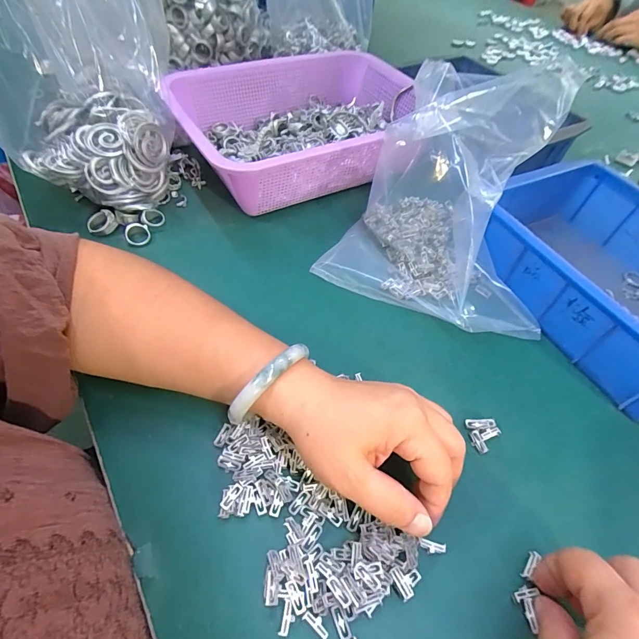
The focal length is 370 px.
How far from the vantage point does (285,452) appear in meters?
0.259

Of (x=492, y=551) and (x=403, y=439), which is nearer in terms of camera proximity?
(x=403, y=439)

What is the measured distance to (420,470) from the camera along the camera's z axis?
0.683 ft

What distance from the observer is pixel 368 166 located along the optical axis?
430 millimetres

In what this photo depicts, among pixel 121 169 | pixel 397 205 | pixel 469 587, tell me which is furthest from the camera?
pixel 397 205

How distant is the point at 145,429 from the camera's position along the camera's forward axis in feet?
0.880

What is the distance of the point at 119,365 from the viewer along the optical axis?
257 mm

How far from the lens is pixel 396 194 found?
428mm

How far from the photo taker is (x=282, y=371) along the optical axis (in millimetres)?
226

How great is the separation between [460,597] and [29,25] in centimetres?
50.3

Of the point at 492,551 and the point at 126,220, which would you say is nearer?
the point at 492,551

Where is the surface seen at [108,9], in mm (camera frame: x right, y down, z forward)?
(-178, -262, 314)

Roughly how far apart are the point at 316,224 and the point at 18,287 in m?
0.277

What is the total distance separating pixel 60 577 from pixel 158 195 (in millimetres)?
344

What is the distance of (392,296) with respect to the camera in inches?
14.22

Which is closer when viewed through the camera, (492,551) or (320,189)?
(492,551)

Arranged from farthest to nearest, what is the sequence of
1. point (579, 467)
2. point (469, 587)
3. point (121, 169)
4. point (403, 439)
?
1. point (121, 169)
2. point (579, 467)
3. point (469, 587)
4. point (403, 439)

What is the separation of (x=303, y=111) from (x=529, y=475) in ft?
1.609

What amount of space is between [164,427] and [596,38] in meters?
1.156

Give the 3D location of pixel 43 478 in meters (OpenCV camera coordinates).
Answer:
(-0.151, 0.087, 0.204)

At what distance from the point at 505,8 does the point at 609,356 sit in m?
1.023

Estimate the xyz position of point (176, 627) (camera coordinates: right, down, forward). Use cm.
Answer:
(-7.8, 16.9, 20.5)

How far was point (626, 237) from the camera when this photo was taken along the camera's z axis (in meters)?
0.401
